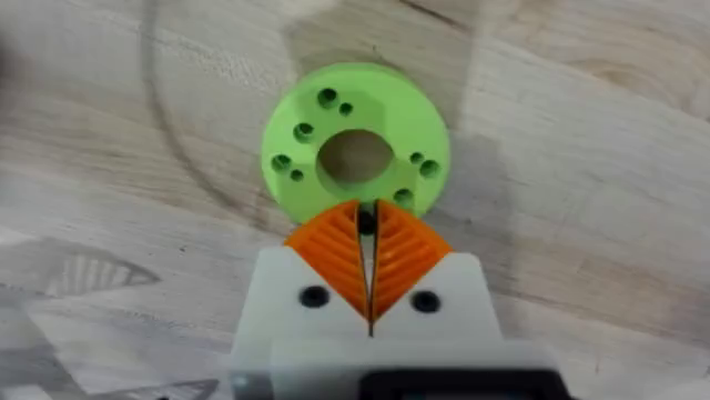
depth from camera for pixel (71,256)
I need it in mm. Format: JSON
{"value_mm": 237}
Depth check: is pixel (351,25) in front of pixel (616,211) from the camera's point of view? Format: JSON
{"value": true}
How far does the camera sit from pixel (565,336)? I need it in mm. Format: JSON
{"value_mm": 285}
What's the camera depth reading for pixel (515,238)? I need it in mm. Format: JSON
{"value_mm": 240}
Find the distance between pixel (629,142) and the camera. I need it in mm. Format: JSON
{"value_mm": 210}
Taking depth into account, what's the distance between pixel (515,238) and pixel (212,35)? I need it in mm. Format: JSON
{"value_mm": 194}
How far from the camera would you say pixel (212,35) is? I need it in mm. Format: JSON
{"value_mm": 178}
